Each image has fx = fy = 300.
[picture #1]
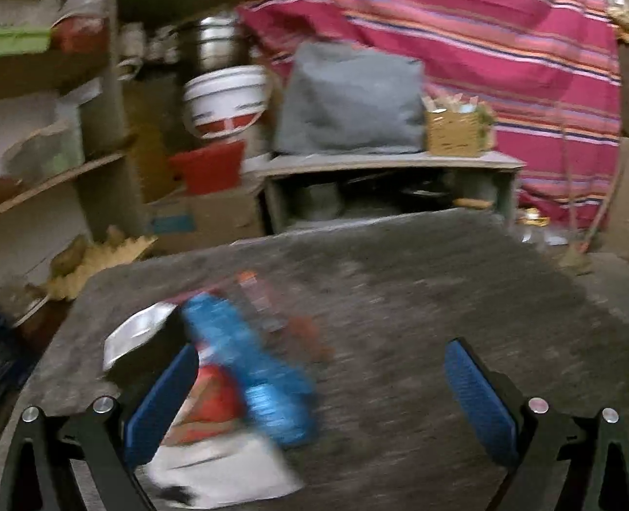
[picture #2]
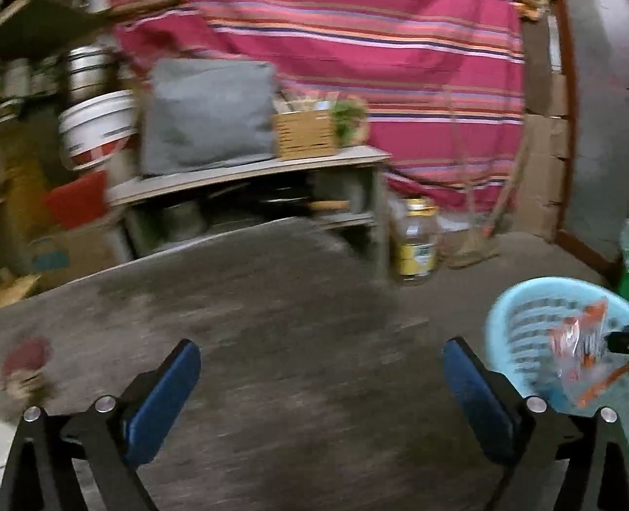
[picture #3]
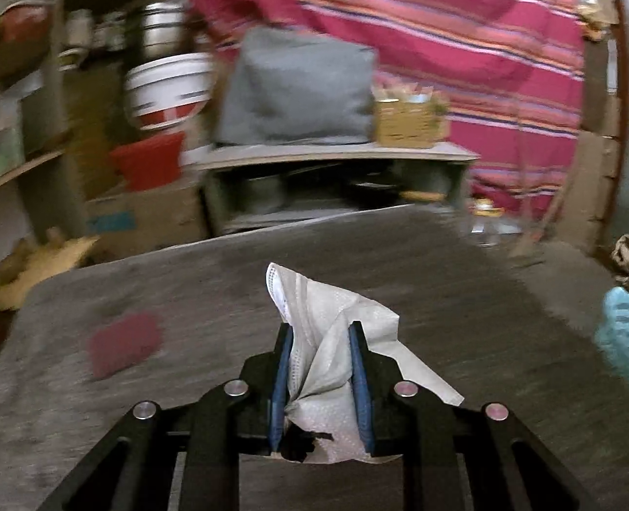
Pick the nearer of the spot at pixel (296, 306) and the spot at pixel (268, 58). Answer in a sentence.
Depth-wise, of the spot at pixel (296, 306) and the spot at pixel (268, 58), the nearer is the spot at pixel (296, 306).
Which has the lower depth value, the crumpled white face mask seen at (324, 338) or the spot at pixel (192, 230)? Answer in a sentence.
In this photo, of the crumpled white face mask seen at (324, 338) and the spot at pixel (192, 230), the one closer to the camera is the crumpled white face mask seen at (324, 338).
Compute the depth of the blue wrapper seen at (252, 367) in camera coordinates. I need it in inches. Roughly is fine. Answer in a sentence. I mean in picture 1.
The blue wrapper seen at (252, 367) sits 7 in from the camera.
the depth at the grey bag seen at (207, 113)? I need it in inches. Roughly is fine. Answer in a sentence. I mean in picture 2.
The grey bag seen at (207, 113) has a depth from the camera of 29 in.
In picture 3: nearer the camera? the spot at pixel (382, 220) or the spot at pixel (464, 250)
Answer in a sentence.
Between the spot at pixel (382, 220) and the spot at pixel (464, 250), the one closer to the camera is the spot at pixel (464, 250).
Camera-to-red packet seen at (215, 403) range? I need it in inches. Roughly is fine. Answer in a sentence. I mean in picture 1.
Along the camera's viewing axis, the red packet seen at (215, 403) is 7 in out.
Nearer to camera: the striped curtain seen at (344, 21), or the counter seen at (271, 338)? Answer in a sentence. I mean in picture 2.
Of the striped curtain seen at (344, 21) and the counter seen at (271, 338), the one in front from the camera's view is the counter.
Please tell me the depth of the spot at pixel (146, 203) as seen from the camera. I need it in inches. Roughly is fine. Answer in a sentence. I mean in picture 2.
From the lens, the spot at pixel (146, 203) is about 32 in away.
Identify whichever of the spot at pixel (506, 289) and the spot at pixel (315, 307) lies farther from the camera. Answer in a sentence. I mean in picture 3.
In terms of distance to the camera, between the spot at pixel (506, 289) and the spot at pixel (315, 307) the larger belongs to the spot at pixel (506, 289).
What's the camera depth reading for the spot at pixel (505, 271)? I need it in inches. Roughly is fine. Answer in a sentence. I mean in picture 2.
In camera coordinates, the spot at pixel (505, 271) has a depth of 46 in.
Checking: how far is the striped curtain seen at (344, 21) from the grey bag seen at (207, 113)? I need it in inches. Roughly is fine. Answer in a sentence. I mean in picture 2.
Going straight from the striped curtain seen at (344, 21) to the grey bag seen at (207, 113) covers 26 in.
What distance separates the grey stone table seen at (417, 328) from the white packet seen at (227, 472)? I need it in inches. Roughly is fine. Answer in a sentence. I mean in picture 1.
The segment joining the grey stone table seen at (417, 328) and the white packet seen at (227, 472) has a length of 8 in.
